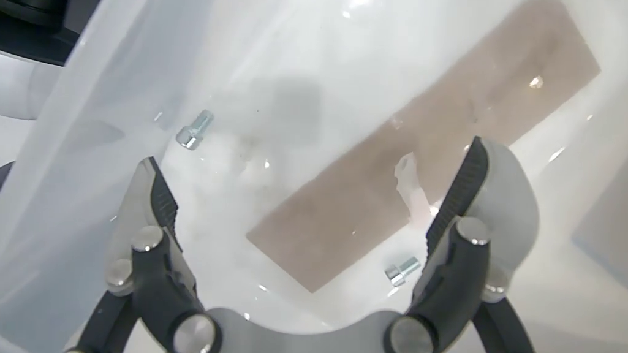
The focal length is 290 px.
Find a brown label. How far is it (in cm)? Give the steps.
Position in the image: (450, 124)
Opposite edges: (283, 269), (575, 26)
Apparent size = sqrt((575 - 283)**2 + (269 - 26)**2) = 380 px
Physical size ~ 21.5 cm
Distance = focal length * physical size / apparent size = 290 * 21.5 / 380 = 16.4 cm
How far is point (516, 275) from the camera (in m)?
0.19
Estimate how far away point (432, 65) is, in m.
0.15
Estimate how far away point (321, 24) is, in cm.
14.7
